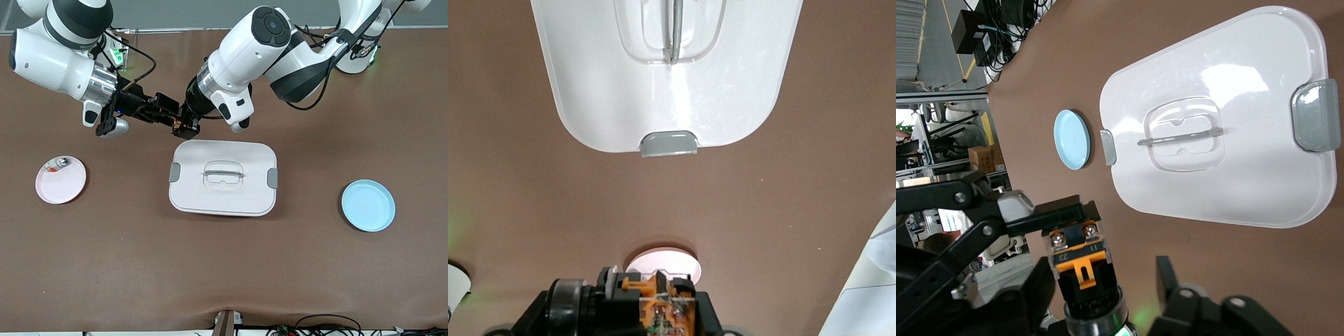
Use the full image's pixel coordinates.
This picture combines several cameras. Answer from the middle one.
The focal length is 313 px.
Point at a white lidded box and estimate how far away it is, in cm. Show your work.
Position in the image: (625, 80)
Endpoints: (548, 78), (782, 78)
Size in the image = 782 − 548 = 234 px
True size ≈ 23.4 cm
Depth = focal length × true size ÷ size in the image = 313 × 23.4 ÷ 234 = 31.3 cm
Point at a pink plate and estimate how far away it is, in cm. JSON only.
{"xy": [665, 262], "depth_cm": 71.5}
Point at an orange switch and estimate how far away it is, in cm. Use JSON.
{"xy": [660, 325], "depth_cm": 12.9}
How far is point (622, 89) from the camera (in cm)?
30.9
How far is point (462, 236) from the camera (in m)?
0.645
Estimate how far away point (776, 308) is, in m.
0.912
